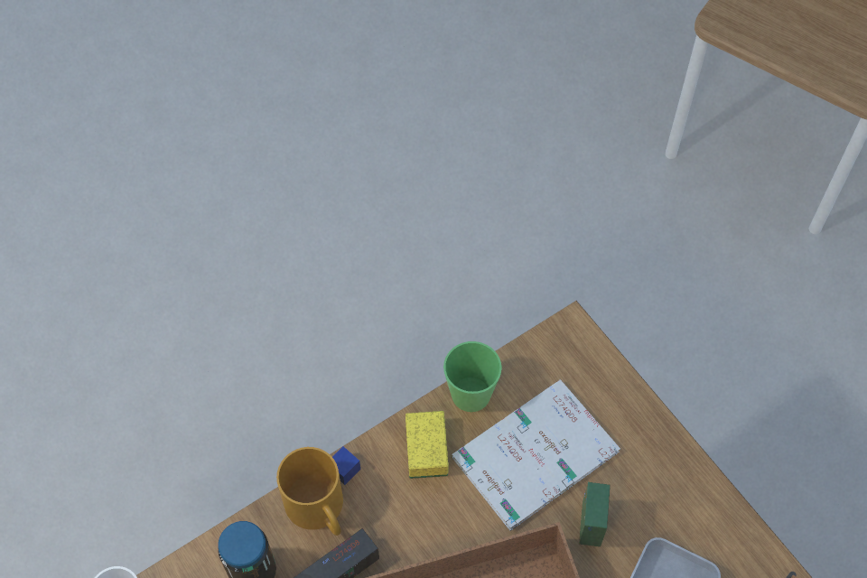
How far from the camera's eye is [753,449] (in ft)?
8.840

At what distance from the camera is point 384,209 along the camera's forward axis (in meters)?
2.993

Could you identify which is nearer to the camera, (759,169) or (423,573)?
(423,573)

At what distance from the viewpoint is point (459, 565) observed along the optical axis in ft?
5.969

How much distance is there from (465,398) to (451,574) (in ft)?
0.843

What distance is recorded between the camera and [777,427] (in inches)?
107.05

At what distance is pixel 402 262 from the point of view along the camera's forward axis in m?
2.922

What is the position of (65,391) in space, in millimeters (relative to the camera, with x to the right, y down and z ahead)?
(-796, 222, 2762)

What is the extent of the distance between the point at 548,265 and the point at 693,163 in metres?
0.457

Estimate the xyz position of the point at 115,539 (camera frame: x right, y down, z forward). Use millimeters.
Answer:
(-647, 510, 2598)

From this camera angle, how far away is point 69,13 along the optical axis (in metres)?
3.292

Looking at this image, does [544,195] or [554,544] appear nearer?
[554,544]

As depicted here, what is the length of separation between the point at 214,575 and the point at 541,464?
1.650 feet

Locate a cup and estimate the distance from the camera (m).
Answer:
(471,375), 1.980 m

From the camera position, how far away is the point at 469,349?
1.925 metres

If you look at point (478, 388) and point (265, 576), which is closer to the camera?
point (265, 576)

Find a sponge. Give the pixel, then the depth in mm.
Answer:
(426, 444), 1889 mm

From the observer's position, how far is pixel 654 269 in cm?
291.2

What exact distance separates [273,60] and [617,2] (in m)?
0.900
